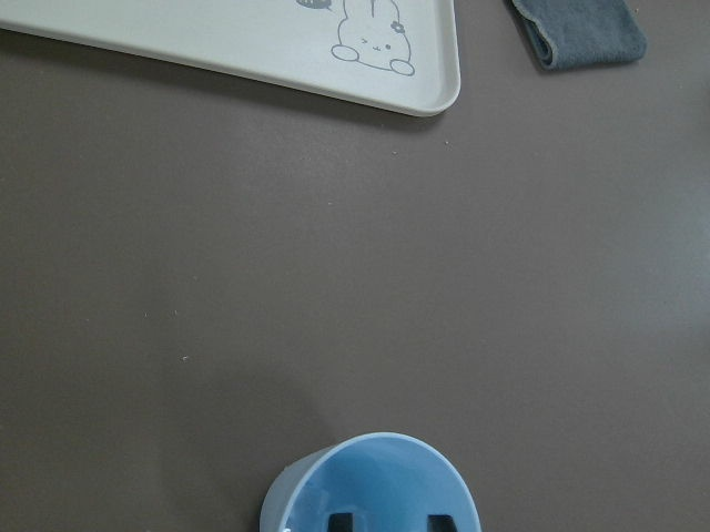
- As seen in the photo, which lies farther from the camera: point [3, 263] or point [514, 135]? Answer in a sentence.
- Point [514, 135] is more distant.
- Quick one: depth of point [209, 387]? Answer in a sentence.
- I'd say 24.9 cm.
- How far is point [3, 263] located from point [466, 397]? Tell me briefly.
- Approximately 24.5 cm.
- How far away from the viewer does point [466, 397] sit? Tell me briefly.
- Approximately 29.7 cm.
